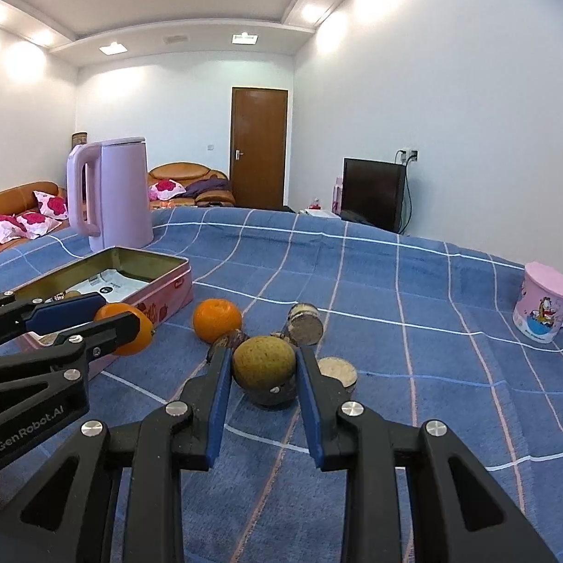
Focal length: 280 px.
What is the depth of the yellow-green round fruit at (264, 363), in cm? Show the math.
Actual size ~ 2.2 cm
Opposite edges: (264, 336), (264, 389)
Apparent size = 389 - 336 = 53 px
Depth = focal length * actual size / apparent size = 280 * 2.2 / 53 = 11.6 cm
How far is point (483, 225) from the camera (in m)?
0.972
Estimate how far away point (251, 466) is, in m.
0.144
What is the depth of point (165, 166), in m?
3.626
